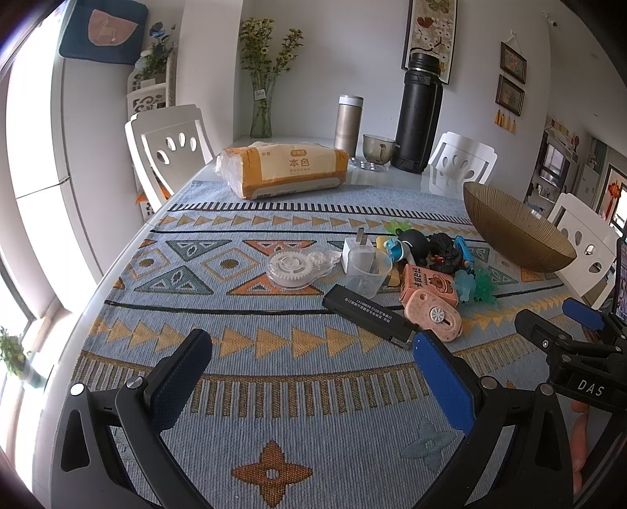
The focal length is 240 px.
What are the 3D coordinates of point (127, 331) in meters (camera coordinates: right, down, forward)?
(-0.152, 0.058, 0.151)

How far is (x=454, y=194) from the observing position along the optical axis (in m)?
0.547

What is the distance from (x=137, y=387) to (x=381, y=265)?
21.1 cm

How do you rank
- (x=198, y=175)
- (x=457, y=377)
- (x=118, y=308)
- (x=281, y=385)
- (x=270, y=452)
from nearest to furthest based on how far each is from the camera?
1. (x=457, y=377)
2. (x=270, y=452)
3. (x=281, y=385)
4. (x=118, y=308)
5. (x=198, y=175)

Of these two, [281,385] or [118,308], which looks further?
[118,308]

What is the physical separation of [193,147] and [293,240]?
0.632m

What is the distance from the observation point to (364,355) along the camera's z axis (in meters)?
0.167

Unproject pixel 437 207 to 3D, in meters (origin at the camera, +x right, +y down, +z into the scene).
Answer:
(0.257, -0.110, 0.432)

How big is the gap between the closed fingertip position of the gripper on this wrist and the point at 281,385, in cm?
5.1

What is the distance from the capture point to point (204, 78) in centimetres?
61.8

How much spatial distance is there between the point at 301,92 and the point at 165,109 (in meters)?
0.569

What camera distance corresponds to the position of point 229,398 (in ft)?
0.426

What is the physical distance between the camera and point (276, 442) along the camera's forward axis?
0.111 meters

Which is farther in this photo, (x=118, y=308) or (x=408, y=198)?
(x=408, y=198)

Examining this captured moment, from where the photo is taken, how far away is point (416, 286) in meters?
0.205

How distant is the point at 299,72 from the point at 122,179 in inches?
34.82

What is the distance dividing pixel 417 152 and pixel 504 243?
44.2 cm

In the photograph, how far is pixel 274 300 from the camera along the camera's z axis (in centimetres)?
20.4

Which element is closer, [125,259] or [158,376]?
[158,376]

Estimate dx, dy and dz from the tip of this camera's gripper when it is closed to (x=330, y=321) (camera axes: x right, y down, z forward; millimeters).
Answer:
(16, 14, 60)

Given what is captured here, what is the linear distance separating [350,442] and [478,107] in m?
1.485

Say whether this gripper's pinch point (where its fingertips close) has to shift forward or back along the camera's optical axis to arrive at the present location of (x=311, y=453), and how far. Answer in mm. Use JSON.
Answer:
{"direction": "back", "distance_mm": 23}

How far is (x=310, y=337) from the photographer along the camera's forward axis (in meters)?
0.177

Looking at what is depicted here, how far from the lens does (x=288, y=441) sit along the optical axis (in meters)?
0.112

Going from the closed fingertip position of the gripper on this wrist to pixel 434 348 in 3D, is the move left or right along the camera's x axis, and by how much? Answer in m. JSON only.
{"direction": "right", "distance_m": 0.052}

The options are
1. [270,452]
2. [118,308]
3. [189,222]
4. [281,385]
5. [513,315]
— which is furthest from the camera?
[189,222]

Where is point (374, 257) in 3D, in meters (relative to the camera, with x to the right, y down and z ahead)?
(0.061, -0.004, 0.226)
